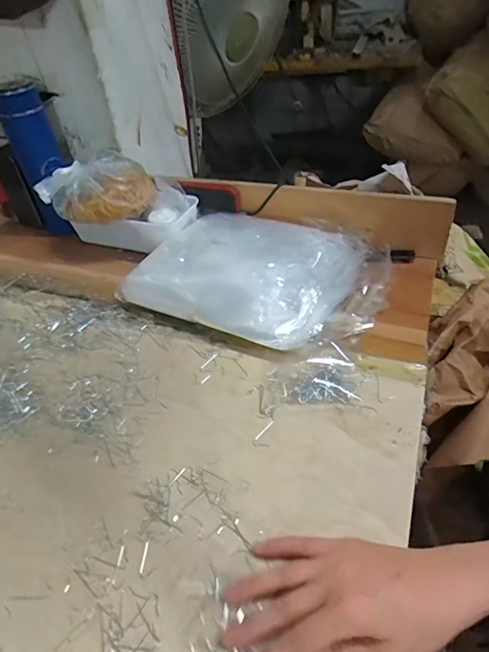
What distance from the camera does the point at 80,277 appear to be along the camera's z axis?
636 mm

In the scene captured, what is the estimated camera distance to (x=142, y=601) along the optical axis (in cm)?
33.2

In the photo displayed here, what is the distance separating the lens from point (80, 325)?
56.1 cm

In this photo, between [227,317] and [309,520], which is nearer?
[309,520]

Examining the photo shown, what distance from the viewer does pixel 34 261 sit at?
68.5 cm

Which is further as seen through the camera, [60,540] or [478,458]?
[478,458]

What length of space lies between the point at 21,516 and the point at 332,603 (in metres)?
0.275

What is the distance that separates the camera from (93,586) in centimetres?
34.3

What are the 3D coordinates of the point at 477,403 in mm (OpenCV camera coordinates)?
(275, 92, 522)

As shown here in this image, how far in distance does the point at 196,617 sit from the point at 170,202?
1.647 feet

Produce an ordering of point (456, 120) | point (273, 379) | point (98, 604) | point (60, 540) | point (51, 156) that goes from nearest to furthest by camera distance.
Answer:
point (98, 604) → point (60, 540) → point (273, 379) → point (51, 156) → point (456, 120)

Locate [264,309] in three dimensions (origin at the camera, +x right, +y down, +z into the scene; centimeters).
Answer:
(2.3, -1.9, 50.1)

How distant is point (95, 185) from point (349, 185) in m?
0.671

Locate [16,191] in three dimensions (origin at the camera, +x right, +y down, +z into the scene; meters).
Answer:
(-0.368, -0.217, 0.711)

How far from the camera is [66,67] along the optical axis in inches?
23.99

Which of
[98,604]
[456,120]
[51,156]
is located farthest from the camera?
[456,120]

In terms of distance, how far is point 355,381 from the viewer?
464mm

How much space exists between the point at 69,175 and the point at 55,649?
53.0 cm

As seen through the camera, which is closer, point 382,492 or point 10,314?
point 382,492

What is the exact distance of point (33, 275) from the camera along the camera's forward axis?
2.152ft

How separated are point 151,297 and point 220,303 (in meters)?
0.105

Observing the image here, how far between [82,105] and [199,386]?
457 mm

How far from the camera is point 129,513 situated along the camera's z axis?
1.256ft
